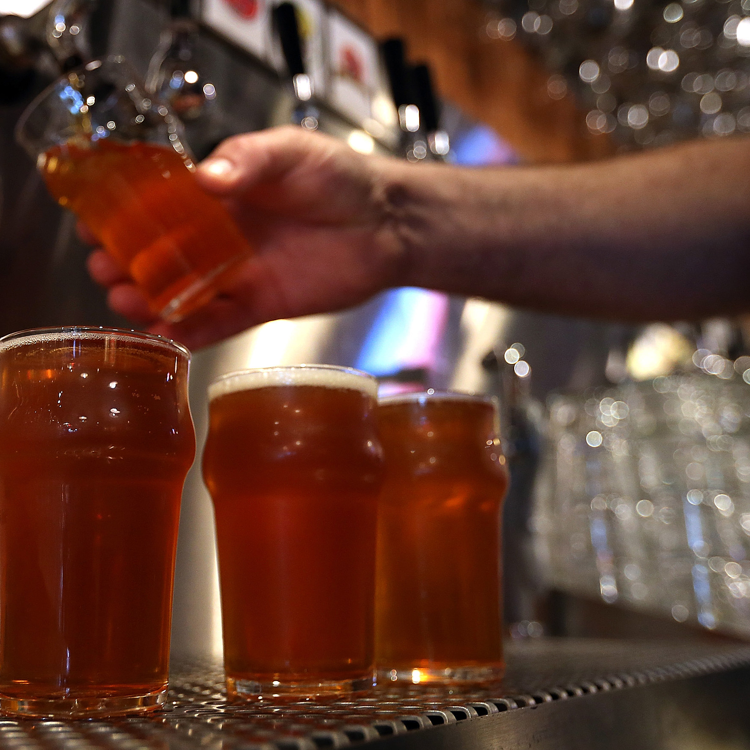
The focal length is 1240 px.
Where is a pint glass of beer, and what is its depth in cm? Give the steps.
Pixel: (86, 516)
Opposite edges: (76, 714), (93, 328)
Apparent size = √((93 − 76)² + (714 − 328)²) = 386 px
Actual size ≈ 15.0 cm
Depth = focal length × actual size ÷ apparent size = 1240 × 15.0 ÷ 386 = 48.2 cm
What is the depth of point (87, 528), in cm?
47.7
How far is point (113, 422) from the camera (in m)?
0.483
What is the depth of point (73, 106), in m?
0.612
